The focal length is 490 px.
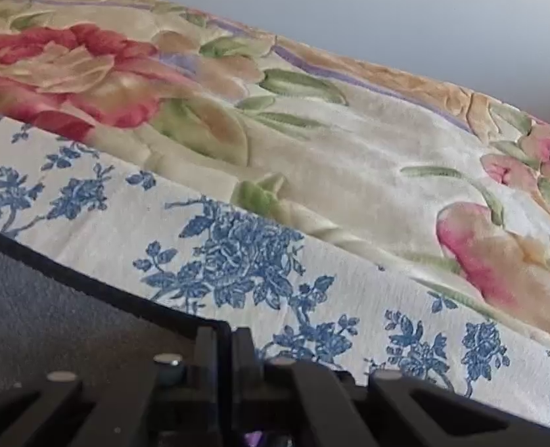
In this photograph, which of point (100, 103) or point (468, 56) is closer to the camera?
point (100, 103)

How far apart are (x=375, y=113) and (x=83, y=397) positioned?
18.88 inches

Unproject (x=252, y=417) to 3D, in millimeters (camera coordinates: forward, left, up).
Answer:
(91, 4, -38)

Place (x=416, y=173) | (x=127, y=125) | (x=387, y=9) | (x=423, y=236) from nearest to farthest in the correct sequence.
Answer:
(x=423, y=236) → (x=127, y=125) → (x=416, y=173) → (x=387, y=9)

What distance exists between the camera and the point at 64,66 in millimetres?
443

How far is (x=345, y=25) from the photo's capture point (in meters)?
1.282

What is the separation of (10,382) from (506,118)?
0.630m

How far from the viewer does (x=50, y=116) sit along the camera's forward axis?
32.4 cm

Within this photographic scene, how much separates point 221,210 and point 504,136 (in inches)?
17.68

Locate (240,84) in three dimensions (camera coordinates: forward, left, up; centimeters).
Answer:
(50.1, 3.5, 14.7)

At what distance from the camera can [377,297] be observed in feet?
0.782

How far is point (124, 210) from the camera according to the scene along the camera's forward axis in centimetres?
23.9

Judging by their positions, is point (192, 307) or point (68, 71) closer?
point (192, 307)

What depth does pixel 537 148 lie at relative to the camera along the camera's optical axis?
55.5 centimetres

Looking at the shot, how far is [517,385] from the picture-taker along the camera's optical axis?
21.6 cm

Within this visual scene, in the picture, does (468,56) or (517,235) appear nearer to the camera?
(517,235)

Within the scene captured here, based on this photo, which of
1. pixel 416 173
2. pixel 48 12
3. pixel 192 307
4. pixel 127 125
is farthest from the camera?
pixel 48 12

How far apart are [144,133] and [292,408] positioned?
1.050 ft

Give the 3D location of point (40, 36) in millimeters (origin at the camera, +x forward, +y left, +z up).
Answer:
(490, 268, 220)

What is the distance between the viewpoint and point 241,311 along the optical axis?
0.209 m

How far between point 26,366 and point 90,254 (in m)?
0.076

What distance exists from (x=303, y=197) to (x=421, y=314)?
0.135 meters

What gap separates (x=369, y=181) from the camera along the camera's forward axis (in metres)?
0.379
